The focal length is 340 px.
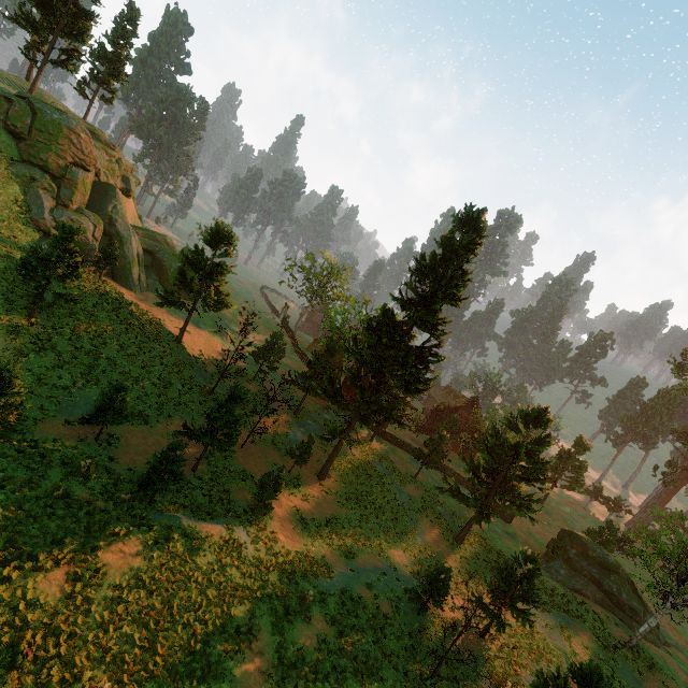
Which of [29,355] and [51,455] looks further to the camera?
[29,355]

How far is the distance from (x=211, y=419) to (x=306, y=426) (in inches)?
619

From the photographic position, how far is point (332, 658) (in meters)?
15.1

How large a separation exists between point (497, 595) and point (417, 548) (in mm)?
7904

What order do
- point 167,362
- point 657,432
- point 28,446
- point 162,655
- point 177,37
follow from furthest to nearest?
point 177,37
point 657,432
point 167,362
point 28,446
point 162,655

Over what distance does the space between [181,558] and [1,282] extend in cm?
1983

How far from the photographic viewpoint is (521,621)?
1908 cm

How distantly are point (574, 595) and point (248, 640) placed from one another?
2878 cm

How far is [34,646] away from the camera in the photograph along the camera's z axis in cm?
919

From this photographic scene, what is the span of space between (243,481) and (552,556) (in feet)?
102

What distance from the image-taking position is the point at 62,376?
19609 mm

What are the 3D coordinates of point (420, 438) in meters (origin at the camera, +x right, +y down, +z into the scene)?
(11.29, 13.82, 50.53)

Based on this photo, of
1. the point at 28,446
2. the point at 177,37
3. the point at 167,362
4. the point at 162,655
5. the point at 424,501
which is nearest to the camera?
the point at 162,655

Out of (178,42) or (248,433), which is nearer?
(248,433)

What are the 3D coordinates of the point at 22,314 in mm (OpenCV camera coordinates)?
(-19040, -1748, 20344)

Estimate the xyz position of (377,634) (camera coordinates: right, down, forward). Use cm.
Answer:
(172, 1481, 1752)

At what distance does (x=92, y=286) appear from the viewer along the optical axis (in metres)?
28.0

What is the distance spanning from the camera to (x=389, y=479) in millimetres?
33938

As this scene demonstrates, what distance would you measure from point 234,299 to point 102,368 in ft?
140

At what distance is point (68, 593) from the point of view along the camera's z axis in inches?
427

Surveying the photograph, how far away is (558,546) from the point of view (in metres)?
33.0

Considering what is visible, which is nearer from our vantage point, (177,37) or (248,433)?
(248,433)

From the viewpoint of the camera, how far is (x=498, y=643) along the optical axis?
20688 millimetres
